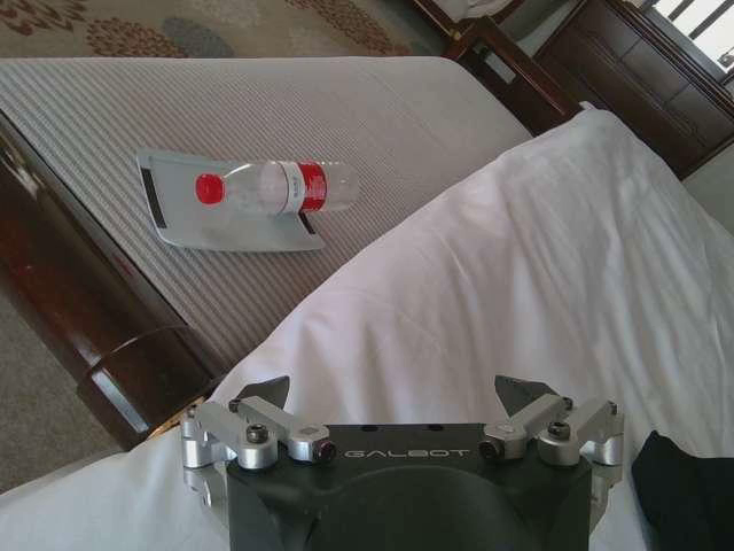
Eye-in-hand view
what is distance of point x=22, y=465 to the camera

0.672 meters

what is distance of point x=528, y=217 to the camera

0.549 meters

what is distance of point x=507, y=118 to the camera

1.414 meters

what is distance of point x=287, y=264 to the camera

0.528 meters

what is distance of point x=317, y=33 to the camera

2.125 meters

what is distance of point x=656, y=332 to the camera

0.566 meters

